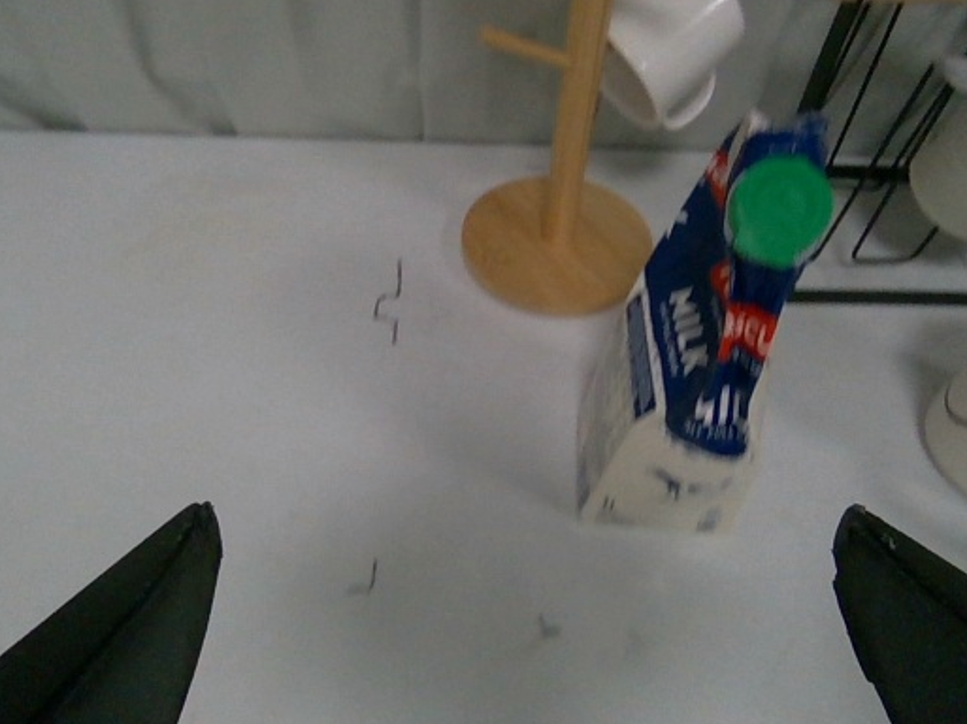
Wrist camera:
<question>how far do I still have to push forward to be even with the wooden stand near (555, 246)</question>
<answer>37.9 centimeters more.</answer>
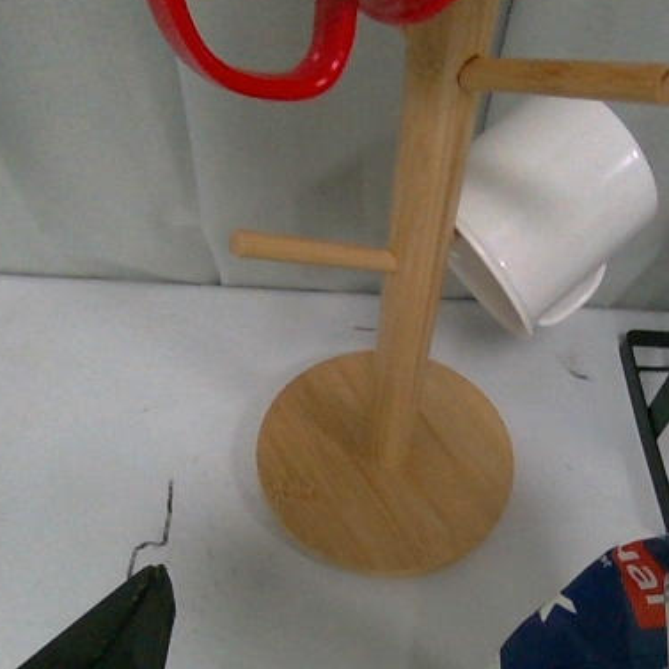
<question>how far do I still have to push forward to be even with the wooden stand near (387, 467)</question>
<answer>20.6 centimeters more.</answer>
